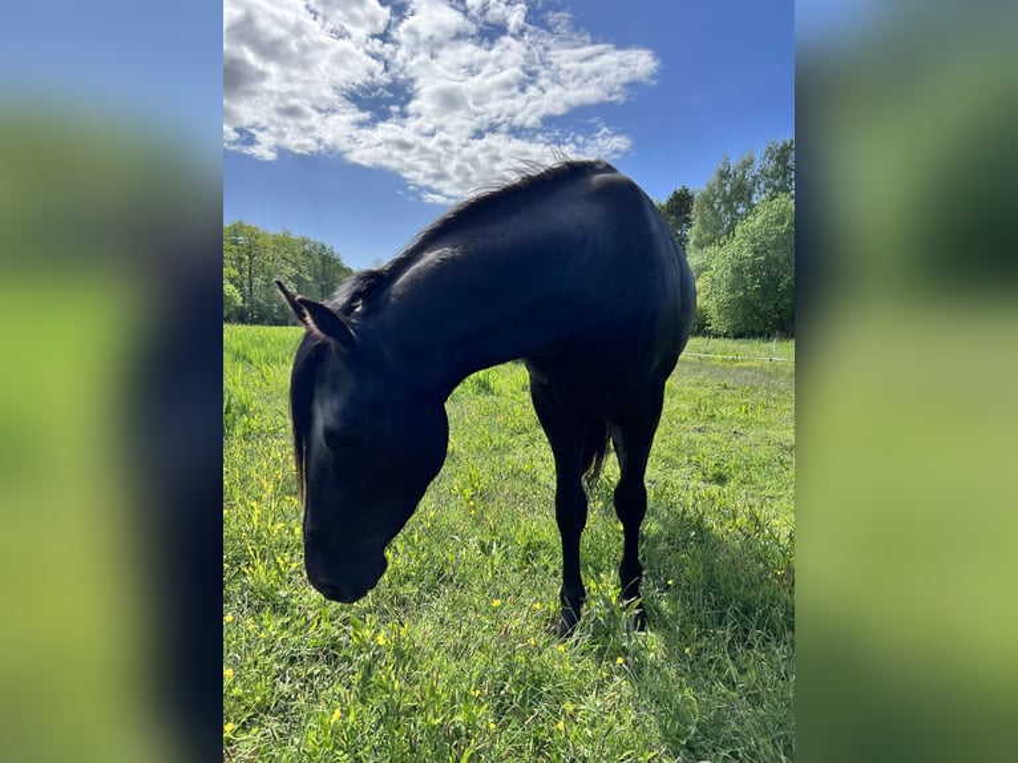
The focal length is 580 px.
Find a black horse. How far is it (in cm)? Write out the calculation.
Pixel: (480, 314)
Edges: (305, 509), (663, 226)
Apparent size = sqrt((663 - 305)**2 + (509 - 226)**2) = 456 px
True size ~ 140.0 cm
Depth = focal length * true size / apparent size = 580 * 140.0 / 456 = 178.1 cm
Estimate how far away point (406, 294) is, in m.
1.653
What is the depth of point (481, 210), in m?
1.856
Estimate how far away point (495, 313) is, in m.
1.747
